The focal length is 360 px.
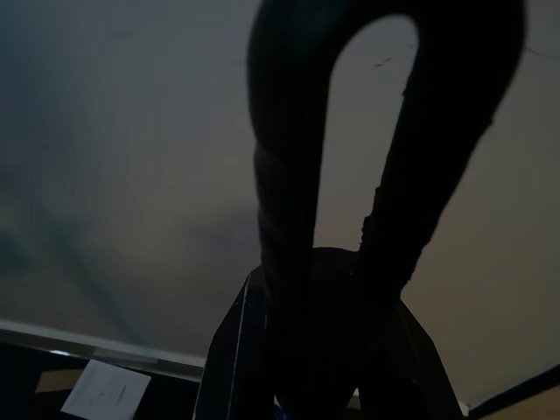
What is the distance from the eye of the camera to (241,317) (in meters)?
0.073

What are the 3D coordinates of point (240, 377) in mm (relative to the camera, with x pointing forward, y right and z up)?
(63, -7, -30)

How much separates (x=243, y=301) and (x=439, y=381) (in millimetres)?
42

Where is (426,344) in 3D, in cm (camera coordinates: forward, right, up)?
(7.1, 3.0, -2.8)

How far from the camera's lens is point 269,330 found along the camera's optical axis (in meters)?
0.070

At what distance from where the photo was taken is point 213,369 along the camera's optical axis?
6.6 cm

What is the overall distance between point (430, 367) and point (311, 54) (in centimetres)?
6.0

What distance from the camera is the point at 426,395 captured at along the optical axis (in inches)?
2.47

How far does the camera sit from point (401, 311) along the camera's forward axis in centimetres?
7.5

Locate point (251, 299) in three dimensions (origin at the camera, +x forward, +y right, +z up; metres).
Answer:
(0.077, -0.006, -0.020)

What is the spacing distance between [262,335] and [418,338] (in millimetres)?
32

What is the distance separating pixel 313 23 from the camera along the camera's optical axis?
0.041 metres

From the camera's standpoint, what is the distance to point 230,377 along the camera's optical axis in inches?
2.49

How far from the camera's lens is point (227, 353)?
0.068 m

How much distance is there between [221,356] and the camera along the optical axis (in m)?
0.068
